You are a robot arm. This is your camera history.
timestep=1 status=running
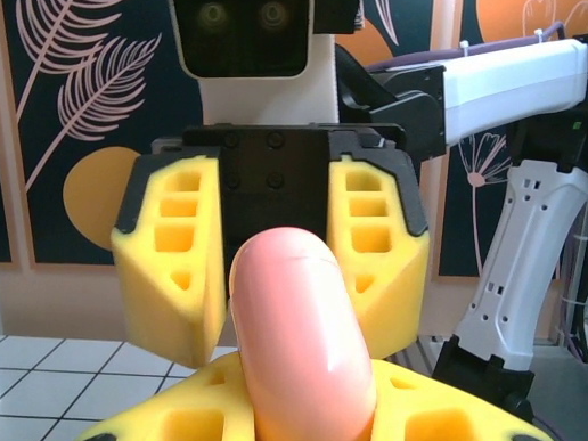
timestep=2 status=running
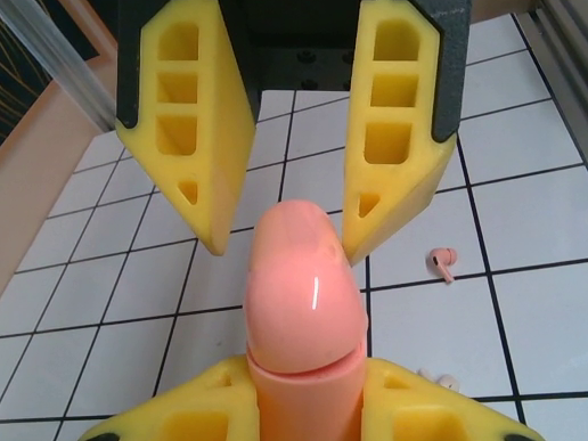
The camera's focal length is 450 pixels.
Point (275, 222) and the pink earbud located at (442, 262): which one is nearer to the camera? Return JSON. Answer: {"answer": "point (275, 222)"}
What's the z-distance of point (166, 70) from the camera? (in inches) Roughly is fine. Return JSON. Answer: {"answer_in": 4}
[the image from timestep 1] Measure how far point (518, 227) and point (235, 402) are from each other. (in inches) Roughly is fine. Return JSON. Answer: {"answer_in": 16}
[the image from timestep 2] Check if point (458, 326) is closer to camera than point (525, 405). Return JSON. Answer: {"answer": false}
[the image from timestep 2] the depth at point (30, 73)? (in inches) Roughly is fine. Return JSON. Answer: {"answer_in": 28}
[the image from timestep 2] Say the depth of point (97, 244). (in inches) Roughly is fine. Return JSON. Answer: {"answer_in": 23}
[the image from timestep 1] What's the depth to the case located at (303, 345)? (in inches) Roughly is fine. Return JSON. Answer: {"answer_in": 3}
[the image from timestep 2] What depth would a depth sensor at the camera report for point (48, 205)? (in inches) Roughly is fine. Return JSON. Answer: {"answer_in": 28}
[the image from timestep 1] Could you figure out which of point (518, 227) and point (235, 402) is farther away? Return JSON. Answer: {"answer": "point (518, 227)"}
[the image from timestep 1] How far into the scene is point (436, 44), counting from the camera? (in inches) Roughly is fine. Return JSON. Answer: {"answer_in": 27}
